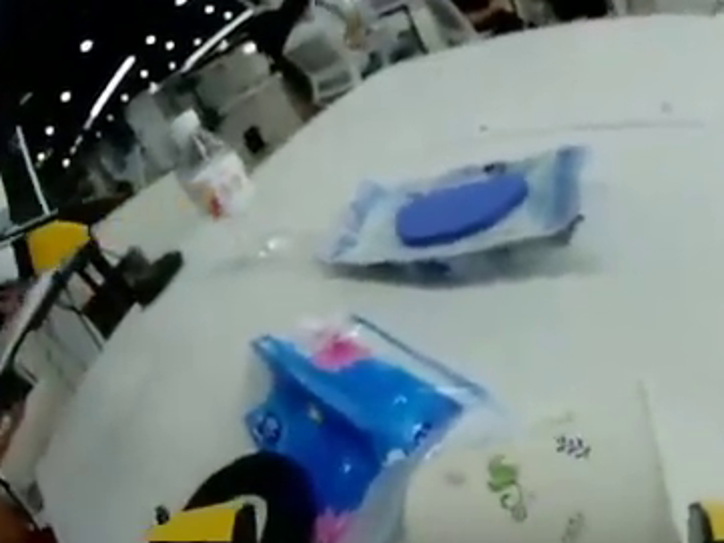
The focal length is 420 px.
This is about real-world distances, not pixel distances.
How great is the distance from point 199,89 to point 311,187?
17.604ft

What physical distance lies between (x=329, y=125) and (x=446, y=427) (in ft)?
2.38

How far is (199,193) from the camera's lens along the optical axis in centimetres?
41.0

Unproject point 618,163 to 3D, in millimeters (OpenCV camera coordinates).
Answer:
(190, -90, 277)

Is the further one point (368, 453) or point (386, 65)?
point (386, 65)

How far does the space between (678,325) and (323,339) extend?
21.3cm

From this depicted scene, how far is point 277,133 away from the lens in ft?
14.91

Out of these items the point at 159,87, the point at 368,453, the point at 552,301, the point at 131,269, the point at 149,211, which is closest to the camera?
the point at 368,453

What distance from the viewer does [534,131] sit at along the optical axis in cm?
38.0

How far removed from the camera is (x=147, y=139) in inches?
185.60

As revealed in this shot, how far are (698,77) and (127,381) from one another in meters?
0.74

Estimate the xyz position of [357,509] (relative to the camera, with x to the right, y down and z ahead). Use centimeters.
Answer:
(-0.6, 10.3, 16.6)

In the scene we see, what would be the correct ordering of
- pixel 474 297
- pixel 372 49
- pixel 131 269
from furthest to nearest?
pixel 372 49, pixel 131 269, pixel 474 297

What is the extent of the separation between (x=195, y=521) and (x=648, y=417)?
6.60 inches

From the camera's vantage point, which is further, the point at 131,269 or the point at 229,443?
the point at 131,269

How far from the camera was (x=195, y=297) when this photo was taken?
0.48m

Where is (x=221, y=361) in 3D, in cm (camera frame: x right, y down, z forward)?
(-12.1, 7.1, 34.0)

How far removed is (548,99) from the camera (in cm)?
43.1

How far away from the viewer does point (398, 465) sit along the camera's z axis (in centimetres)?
16.1

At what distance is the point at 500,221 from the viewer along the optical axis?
0.879 ft

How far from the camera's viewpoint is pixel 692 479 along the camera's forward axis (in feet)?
0.35

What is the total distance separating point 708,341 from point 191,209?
220.1 cm

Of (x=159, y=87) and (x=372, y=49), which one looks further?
(x=159, y=87)
